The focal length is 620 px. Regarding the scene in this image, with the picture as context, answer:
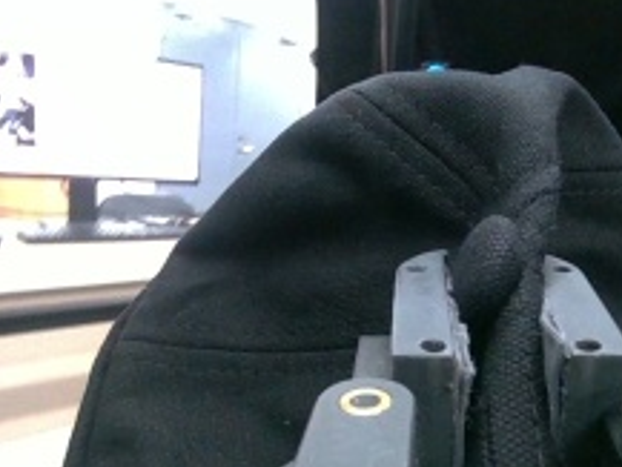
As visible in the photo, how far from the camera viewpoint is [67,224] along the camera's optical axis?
192.3 cm

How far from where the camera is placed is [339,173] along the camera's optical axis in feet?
0.542

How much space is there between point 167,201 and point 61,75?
0.509 meters

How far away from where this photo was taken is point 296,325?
156 mm

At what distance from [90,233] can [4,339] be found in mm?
439

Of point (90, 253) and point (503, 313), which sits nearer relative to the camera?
point (503, 313)

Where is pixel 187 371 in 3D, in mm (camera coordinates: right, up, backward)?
(-29, -33, -154)

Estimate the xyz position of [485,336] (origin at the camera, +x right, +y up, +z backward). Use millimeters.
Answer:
(33, -19, -112)

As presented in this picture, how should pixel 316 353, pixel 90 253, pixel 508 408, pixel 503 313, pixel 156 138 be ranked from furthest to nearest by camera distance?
1. pixel 156 138
2. pixel 90 253
3. pixel 316 353
4. pixel 503 313
5. pixel 508 408

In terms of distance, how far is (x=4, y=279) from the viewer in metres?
1.494

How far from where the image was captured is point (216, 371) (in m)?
0.152

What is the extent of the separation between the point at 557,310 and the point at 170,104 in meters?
2.083

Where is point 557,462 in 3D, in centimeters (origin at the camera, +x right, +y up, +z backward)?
(3.6, -3.3, -8.4)

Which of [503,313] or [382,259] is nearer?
[503,313]

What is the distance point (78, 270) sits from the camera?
158.9cm

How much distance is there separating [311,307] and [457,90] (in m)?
0.070

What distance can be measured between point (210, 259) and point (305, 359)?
0.133 feet

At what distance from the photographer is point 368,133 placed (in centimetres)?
16.3

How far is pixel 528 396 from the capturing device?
0.298 ft

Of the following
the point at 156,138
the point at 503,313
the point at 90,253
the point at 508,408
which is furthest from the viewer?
the point at 156,138

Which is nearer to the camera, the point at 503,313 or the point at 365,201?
the point at 503,313

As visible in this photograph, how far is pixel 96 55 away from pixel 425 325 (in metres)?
2.016

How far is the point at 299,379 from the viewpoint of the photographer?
0.478ft
